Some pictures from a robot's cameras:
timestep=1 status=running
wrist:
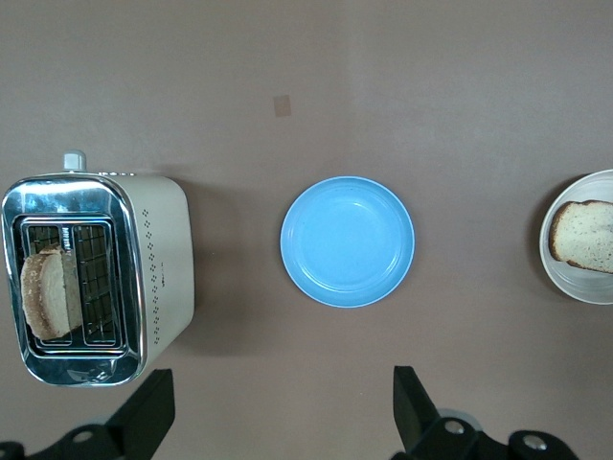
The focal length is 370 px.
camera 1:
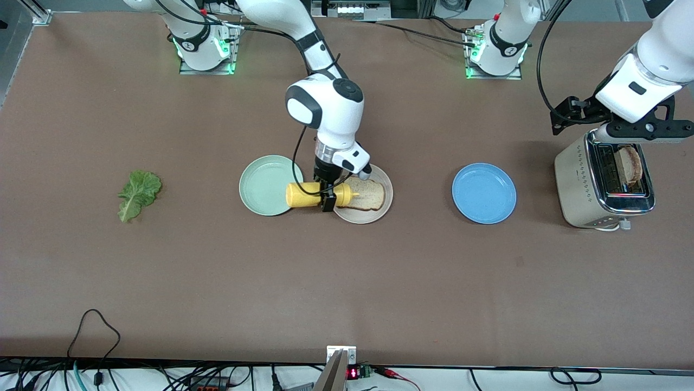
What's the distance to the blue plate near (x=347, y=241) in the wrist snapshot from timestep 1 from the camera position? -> 56.7 cm
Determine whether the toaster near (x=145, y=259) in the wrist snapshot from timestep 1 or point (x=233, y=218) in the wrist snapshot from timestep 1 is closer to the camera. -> the toaster near (x=145, y=259) in the wrist snapshot from timestep 1
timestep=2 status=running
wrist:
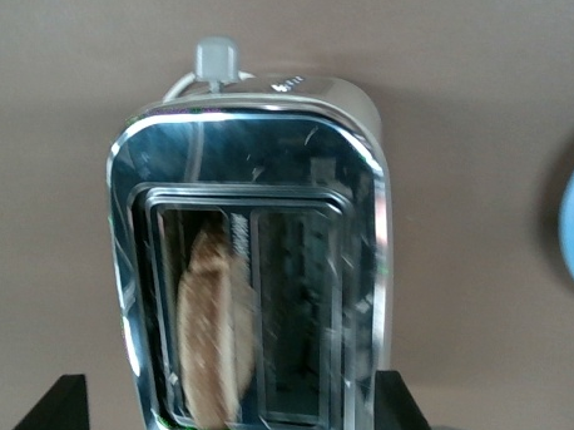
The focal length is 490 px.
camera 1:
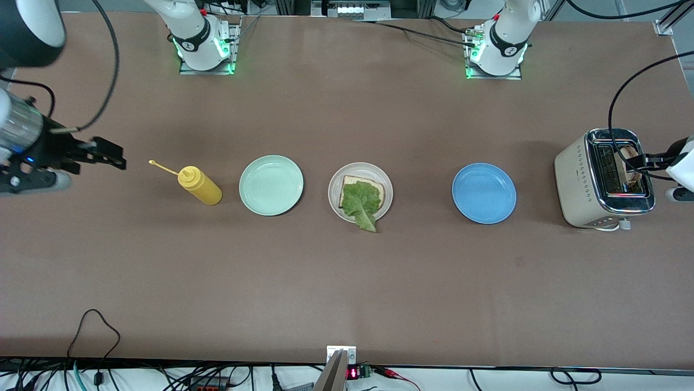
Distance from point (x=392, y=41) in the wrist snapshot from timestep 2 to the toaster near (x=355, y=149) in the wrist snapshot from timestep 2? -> 19.2 cm
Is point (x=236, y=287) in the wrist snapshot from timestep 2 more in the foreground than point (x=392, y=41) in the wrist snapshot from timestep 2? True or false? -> true
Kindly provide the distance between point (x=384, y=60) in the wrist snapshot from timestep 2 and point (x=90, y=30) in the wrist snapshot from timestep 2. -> 25.3 cm
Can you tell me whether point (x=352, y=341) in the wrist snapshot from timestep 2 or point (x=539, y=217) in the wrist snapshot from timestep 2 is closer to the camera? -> point (x=352, y=341) in the wrist snapshot from timestep 2
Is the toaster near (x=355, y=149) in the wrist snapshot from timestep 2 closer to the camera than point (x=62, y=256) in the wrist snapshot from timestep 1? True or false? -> true
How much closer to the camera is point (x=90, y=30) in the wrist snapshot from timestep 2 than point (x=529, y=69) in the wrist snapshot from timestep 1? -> 11.8 cm
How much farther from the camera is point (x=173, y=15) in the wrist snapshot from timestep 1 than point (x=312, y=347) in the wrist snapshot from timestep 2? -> 25.7 cm
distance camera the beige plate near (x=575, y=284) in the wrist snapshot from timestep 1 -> 55.7 cm
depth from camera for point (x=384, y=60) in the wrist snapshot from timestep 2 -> 38.8 cm
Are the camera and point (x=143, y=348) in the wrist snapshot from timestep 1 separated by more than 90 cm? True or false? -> false
